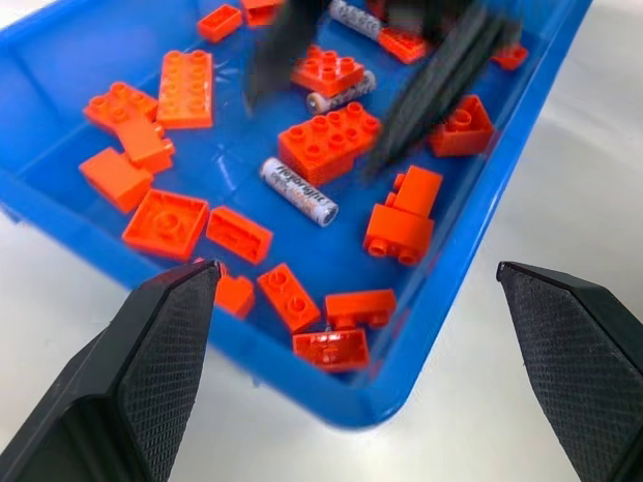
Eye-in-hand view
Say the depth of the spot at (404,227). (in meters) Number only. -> 0.194
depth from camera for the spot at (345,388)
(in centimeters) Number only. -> 11.5
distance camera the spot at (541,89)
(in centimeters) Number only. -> 19.3
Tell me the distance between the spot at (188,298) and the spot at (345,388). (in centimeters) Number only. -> 5.6
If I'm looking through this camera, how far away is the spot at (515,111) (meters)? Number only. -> 0.183
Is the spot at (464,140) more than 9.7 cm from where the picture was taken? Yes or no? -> Yes.
